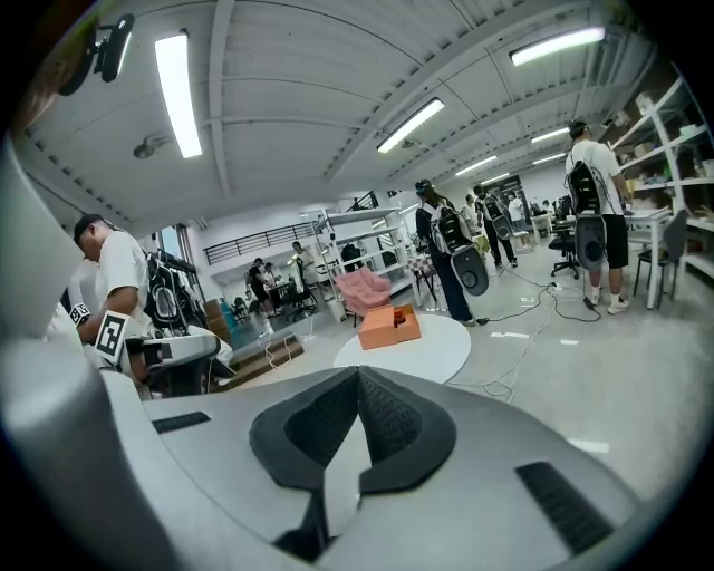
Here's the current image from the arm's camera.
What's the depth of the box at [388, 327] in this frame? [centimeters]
Depth: 61.3 cm.
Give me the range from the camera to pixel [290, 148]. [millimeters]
Pixel [290, 148] sits about 2102 mm away.
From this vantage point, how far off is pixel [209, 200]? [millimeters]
The camera is 2231 mm from pixel [209, 200].
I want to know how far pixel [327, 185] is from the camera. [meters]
Roughly 3.473 m from the viewpoint.
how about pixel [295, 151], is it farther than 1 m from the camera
yep
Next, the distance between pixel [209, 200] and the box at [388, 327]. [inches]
Roughly 141.5 in in a straight line.
